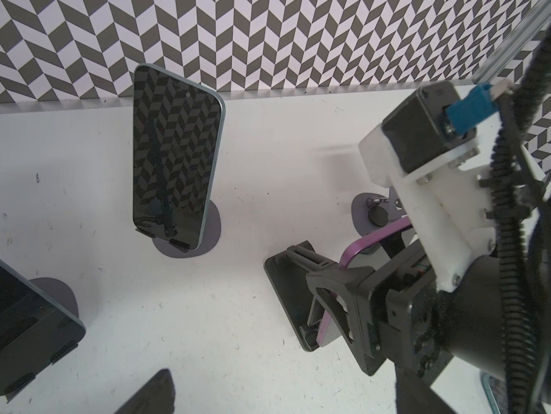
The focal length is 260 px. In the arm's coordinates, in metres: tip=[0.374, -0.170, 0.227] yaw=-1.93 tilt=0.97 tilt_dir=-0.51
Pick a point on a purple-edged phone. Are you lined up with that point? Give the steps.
Purple-edged phone: pixel (359, 246)
Where the gripper would land, going straight down: (238, 383)
Offset right in the image: about 0.066 m
Offset up in the image: about 0.076 m
Image right, in the arm's axes = (cos(yaw), sin(yaw)) = (cos(-1.93), sin(-1.93)) = (-0.352, -0.936)
Image up, in the arm's axes = (-sin(yaw), cos(yaw)) = (0.936, -0.352)
Move = offset right * image right + offset up * image up = 0.066 * (-0.352, -0.936) + 0.076 * (0.936, -0.352) = (0.048, -0.089) m
Target = tip + move = (0.374, -0.170) + (0.048, -0.089) = (0.422, -0.259) m
Distance to move = sqrt(0.048^2 + (-0.089)^2) = 0.101 m
Lined up (within 0.02 m)? 0.101 >= 0.02, so no
